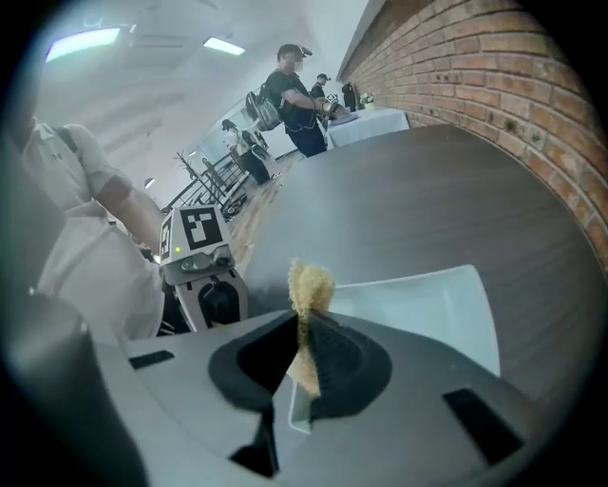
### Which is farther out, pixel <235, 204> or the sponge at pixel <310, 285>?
Pixel <235, 204> is farther.

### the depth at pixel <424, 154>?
Estimated at 29.6 centimetres.

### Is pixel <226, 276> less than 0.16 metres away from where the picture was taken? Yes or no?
No.

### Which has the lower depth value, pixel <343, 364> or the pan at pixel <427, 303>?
Pixel <343, 364>.

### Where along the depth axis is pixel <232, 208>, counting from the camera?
I'd say 275.7 centimetres.

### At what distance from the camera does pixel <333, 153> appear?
53.8 centimetres, roughly.

